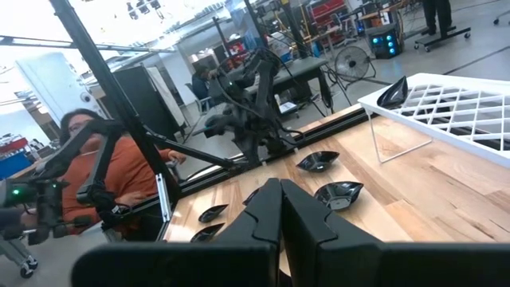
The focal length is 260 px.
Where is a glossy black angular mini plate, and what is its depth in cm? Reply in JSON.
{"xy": [209, 214], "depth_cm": 68.7}
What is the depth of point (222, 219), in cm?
65.6
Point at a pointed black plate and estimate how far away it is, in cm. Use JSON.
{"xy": [315, 163], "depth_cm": 67.8}
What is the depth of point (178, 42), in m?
4.73
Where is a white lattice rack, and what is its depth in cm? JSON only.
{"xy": [454, 104], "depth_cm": 37.9}
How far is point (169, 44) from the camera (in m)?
4.71
